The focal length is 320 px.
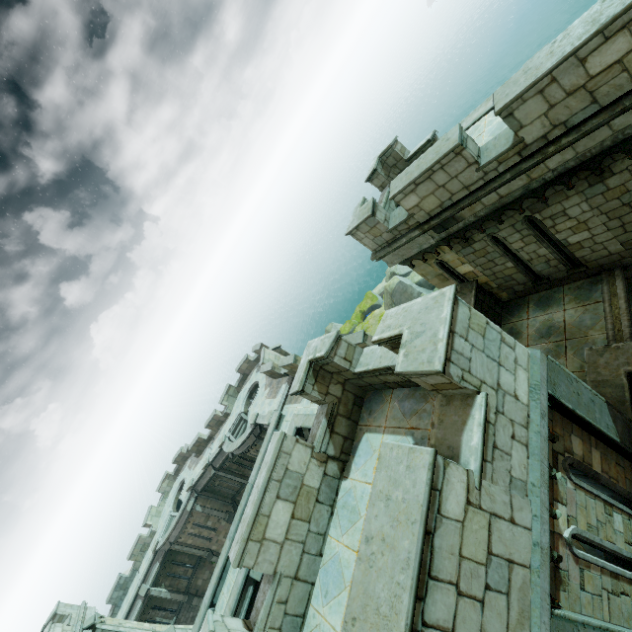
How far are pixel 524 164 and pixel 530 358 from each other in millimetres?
4485

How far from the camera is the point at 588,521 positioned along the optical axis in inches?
189

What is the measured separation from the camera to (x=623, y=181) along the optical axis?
675cm

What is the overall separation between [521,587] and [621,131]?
763cm

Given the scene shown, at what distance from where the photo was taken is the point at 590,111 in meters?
5.75

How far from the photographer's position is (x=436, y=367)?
371cm

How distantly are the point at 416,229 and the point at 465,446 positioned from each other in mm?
6899

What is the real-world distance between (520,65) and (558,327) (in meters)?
82.4

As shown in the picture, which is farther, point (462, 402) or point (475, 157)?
point (475, 157)

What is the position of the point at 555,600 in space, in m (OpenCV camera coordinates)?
(2.96, 3.52, 3.91)

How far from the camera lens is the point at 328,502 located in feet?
20.3

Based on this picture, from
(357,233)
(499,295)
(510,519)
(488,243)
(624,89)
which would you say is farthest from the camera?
(499,295)

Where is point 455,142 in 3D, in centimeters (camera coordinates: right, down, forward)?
(308, -382, 696)

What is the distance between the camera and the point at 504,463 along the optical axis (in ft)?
12.7

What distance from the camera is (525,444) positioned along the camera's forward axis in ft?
13.7

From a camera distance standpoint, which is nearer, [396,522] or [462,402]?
[396,522]

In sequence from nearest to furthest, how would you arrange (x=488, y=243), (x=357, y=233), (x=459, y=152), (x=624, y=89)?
(x=624, y=89), (x=459, y=152), (x=488, y=243), (x=357, y=233)

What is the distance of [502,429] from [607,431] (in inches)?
114

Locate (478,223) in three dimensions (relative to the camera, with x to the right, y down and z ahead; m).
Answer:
(4.50, -2.56, 8.75)

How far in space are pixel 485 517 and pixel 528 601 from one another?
3.41 ft

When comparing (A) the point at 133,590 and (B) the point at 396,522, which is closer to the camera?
(B) the point at 396,522

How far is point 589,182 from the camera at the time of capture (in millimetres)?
6980

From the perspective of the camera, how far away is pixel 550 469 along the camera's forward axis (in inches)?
179
